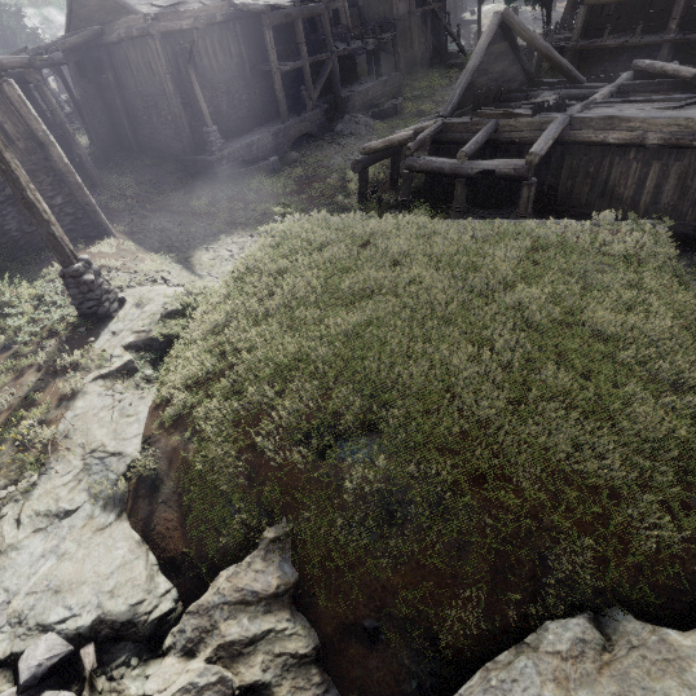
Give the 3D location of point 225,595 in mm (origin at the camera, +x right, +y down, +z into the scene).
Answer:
(-1334, 2663, 4560)

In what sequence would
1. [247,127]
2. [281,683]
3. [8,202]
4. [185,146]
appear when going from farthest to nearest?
[247,127], [185,146], [8,202], [281,683]

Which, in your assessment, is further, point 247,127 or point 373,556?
point 247,127

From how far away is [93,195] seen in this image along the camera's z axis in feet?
53.0

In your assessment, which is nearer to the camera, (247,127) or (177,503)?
(177,503)

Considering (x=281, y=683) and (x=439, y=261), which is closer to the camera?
(x=281, y=683)

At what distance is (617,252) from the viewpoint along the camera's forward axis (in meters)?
7.25

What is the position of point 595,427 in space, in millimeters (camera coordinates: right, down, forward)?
(2816, 891, 4992)

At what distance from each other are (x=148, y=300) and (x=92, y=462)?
4.38 meters

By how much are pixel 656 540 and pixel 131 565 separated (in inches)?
230

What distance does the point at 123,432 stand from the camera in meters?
6.43

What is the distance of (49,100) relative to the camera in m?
15.2

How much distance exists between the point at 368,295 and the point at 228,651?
16.1 feet

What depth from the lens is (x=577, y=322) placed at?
237 inches

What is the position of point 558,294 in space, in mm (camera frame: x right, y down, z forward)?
(3056, -806, 6233)

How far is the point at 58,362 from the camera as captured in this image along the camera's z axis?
24.3 ft

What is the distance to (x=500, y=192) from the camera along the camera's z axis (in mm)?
15840

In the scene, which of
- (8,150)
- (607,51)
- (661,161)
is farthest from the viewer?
(607,51)

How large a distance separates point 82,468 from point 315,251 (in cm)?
535

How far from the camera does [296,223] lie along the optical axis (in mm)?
9305

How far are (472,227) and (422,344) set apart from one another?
3811 millimetres

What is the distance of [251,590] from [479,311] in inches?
182

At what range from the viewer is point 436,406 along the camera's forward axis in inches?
208
